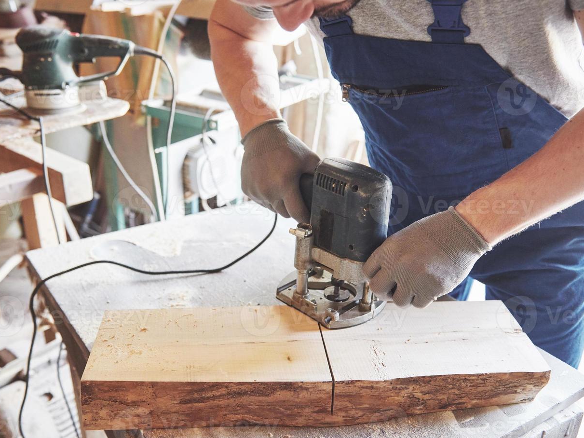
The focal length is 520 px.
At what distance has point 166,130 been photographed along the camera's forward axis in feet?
8.05

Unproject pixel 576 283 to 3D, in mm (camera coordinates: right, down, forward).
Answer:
(602, 137, 1092)

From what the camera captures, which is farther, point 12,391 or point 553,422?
point 12,391

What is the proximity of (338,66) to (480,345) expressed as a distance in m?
0.62

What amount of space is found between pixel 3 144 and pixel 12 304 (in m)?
1.33

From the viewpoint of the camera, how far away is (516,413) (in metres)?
0.87

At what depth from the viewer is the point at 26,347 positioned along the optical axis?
92.6 inches

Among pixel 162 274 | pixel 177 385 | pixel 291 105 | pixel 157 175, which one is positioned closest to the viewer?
pixel 177 385

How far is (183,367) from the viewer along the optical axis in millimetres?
835

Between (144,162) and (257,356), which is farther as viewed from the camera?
(144,162)

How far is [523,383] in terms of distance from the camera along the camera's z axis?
0.86m

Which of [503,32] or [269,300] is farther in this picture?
[269,300]

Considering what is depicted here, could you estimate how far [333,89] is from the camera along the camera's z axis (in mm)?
2613

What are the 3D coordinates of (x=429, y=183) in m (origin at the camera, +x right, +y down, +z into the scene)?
(0.29, -0.08, 1.10)

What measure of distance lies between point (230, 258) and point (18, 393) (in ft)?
3.13

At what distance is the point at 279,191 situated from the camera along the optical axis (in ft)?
3.45

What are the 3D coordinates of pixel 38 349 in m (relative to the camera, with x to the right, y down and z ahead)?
(-0.99, 0.51, 2.01)

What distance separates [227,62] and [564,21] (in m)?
0.76

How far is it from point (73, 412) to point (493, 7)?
6.01ft

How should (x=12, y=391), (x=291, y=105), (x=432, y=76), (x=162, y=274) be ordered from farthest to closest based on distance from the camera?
(x=291, y=105) → (x=12, y=391) → (x=162, y=274) → (x=432, y=76)

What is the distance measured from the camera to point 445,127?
3.34 feet

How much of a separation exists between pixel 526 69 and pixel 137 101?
1950 millimetres

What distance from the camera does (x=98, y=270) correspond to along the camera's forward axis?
46.9 inches
